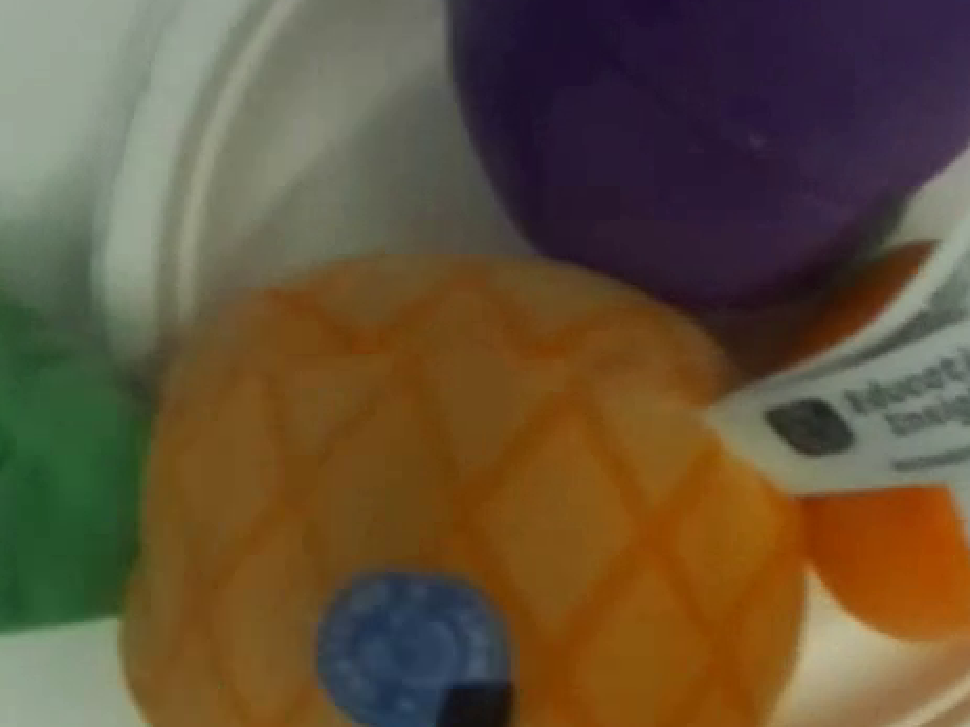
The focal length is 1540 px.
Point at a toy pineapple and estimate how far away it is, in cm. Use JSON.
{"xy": [503, 495], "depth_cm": 18.6}
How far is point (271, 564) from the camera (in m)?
0.19
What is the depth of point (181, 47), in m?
0.24
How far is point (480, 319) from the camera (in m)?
0.19
